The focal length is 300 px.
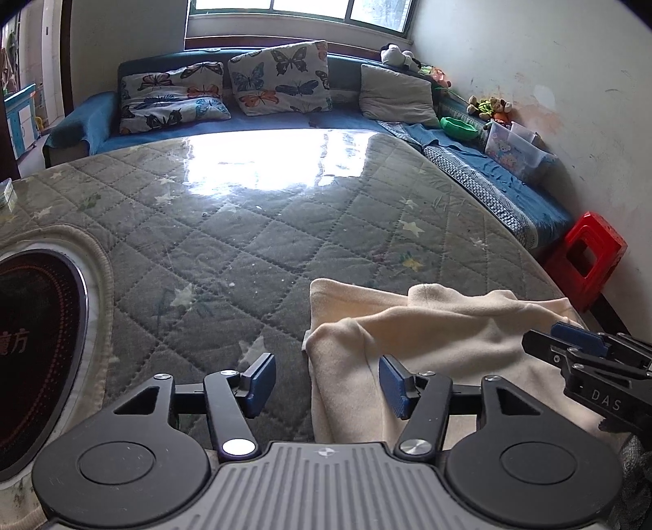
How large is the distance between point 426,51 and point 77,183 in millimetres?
3030

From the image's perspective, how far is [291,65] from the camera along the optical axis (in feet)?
4.680

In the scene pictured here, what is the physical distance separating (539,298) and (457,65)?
8.564 feet

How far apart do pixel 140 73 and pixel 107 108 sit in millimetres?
331

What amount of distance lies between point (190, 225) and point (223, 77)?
1670 mm

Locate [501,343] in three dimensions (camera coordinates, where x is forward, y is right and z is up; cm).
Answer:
(20.3, 13.3, -4.4)

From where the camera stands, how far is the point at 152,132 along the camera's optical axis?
1118 millimetres

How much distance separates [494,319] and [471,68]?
8.464 feet

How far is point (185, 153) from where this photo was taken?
0.355m

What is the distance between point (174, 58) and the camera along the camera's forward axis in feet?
3.922

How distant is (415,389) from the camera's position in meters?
0.097

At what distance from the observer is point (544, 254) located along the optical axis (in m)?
1.384

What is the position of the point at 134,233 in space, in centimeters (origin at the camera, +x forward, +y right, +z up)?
(23.9, -18.1, 5.0)

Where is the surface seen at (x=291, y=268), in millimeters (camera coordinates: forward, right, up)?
(243, -30, 15)

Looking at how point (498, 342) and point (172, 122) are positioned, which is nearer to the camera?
point (498, 342)

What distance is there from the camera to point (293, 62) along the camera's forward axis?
1419 millimetres

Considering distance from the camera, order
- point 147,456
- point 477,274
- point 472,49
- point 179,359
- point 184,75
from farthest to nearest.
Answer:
point 472,49 > point 184,75 > point 477,274 > point 179,359 > point 147,456

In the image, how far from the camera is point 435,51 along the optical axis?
2006 mm

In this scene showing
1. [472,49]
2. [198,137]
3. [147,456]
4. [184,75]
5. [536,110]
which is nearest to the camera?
[147,456]

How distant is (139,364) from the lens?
0.163 metres

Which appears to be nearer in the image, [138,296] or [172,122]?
[138,296]

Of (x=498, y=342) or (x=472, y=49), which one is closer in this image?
(x=498, y=342)

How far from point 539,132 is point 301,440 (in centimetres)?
224.1
